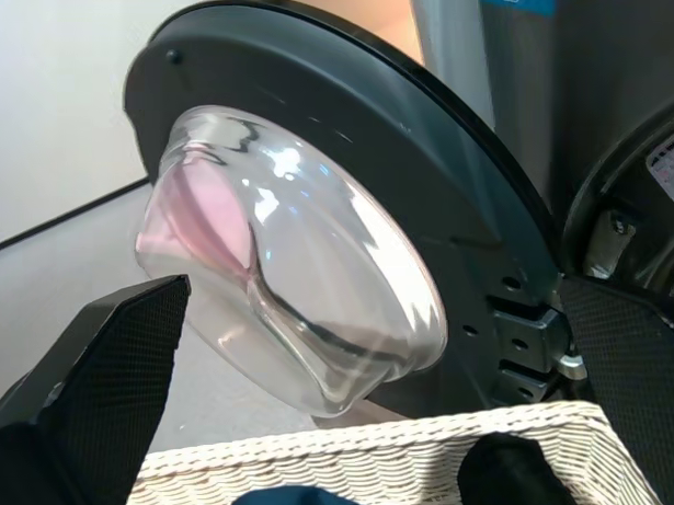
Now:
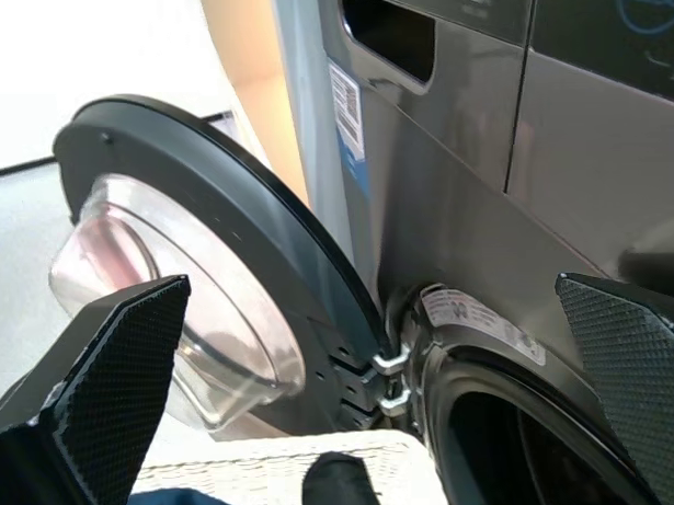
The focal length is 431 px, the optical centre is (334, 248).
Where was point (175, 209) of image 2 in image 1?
[263, 128]
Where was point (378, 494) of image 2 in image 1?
[568, 489]
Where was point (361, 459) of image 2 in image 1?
[536, 442]
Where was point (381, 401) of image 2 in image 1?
[561, 359]
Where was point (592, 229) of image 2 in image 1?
out of view
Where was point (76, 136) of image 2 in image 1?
[142, 74]
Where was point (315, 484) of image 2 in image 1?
[478, 477]
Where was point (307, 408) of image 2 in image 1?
[448, 381]
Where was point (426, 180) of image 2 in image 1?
out of view
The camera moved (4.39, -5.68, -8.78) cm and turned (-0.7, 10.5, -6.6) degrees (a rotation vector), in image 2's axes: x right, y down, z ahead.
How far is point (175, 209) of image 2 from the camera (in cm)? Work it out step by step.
Match in image 1: (263, 128)
Lens distortion: small
Without the rotation = (263, 128) rotated by (0.7, -10.5, 6.6) degrees = (194, 104)
Parallax in y = 104 - 209 = -105 px
Pixels from centre = 104 - 248 = -144 px
Depth = (focal length × move down - pixels from centre × move ahead) / parallax = (431 × (-5.68) - (-144) × (-8.78)) / (-105) = (-2448.08 - 1264.32) / (-105) = -3712.4 / (-105) = 35.4 cm
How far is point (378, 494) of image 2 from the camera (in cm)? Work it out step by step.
Match in image 1: (568, 489)
Lens distortion: small
Without the rotation = (568, 489) rotated by (0.7, -10.5, 6.6) degrees = (447, 484)
Parallax in x = 447 - 378 = 69 px
Pixels from centre = 447 - 334 = 113 px
Depth = (focal length × move right - pixels from centre × move ahead) / parallax = (431 × 4.39 - 113 × (-8.78)) / 69 = (1892.09 - (-992.14)) / 69 = 2884.23 / 69 = 41.8 cm
